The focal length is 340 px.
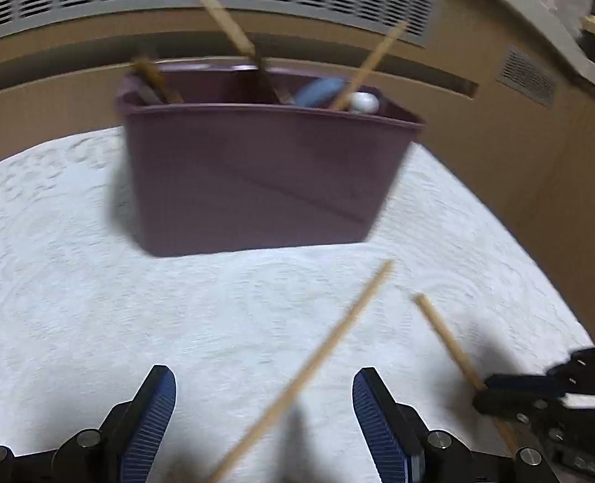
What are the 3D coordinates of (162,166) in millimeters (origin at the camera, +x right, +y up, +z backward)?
(-70, 41, -167)

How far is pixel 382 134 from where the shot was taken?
19.6 cm

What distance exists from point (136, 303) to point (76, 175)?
0.159 m

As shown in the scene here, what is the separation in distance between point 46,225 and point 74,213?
0.99 inches

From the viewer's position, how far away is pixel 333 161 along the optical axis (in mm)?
201

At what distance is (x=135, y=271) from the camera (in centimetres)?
19.7

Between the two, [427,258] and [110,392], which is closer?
[110,392]

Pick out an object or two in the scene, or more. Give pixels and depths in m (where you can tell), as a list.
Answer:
- purple bin [261,185]: 0.197 m
- white lace cloth [42,349]

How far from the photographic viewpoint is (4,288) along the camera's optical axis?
0.159m

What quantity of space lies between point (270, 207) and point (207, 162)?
0.053 meters

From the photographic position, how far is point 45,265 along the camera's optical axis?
18.2cm

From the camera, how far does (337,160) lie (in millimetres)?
201

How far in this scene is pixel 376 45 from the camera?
0.358 meters

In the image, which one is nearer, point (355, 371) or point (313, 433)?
point (313, 433)

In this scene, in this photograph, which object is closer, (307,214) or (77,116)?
(307,214)

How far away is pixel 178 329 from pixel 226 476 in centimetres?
8.5

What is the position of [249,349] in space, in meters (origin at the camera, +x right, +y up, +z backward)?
(-0.026, -0.059, -0.177)

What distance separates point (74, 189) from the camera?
243 millimetres
